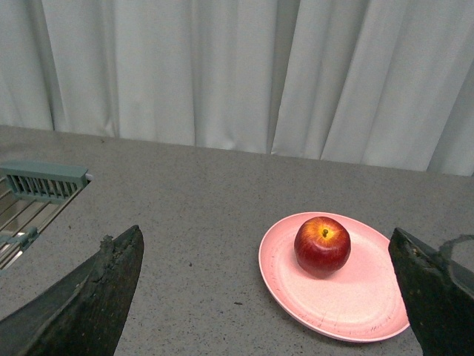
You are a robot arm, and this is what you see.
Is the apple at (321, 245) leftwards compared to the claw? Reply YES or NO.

NO

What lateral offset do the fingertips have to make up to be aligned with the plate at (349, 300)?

0.145 m to the right

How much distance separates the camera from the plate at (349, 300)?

0.405 m

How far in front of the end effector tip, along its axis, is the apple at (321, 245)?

0.226 m

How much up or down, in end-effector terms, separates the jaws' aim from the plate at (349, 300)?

0.277 m down

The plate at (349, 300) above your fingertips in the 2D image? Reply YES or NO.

NO

